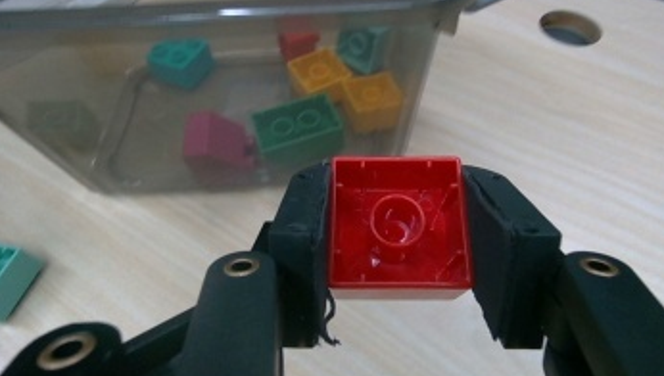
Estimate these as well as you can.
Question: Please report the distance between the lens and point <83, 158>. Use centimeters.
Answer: Maybe 21.9 cm.

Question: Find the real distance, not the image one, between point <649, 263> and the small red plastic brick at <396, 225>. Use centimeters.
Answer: 19.6 cm or so.

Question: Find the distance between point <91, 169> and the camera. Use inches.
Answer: Maybe 9.0 in.

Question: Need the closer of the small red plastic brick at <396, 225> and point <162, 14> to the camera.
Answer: The small red plastic brick at <396, 225> is in front.

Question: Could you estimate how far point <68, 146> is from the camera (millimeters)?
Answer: Roughly 210 mm from the viewpoint.

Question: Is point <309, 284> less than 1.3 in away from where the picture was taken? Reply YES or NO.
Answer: NO

